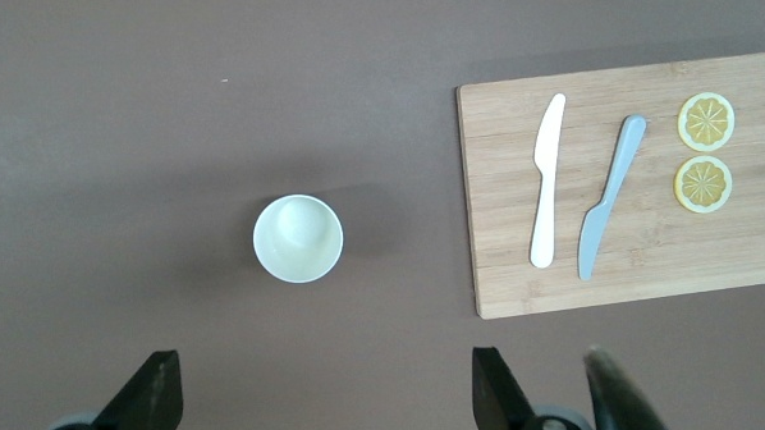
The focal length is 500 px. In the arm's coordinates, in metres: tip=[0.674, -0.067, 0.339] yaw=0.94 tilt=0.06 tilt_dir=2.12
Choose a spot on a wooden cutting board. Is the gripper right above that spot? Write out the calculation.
Wooden cutting board: at (612, 250)
Where the gripper would land: (337, 224)
Offset right in the picture ≈ 0.277 m
Offset up in the picture ≈ -0.042 m
Picture right, in the arm's axes = (cos(yaw), sin(yaw)) = (cos(0.94), sin(0.94)) = (0.590, 0.808)
Picture up, in the arm's axes = (-sin(yaw), cos(yaw)) = (-0.808, 0.590)
Move = offset right × picture right + offset up × picture up = 0.277 × (0.590, 0.808) + (-0.042) × (-0.808, 0.590) = (0.197, 0.199) m
New position = tip + move = (0.674, -0.067) + (0.197, 0.199) = (0.871, 0.132) m
Distance to move = √(0.197² + 0.199²) = 0.280 m
Lined up (within 0.02 m)? 0.280 ≥ 0.02, so no
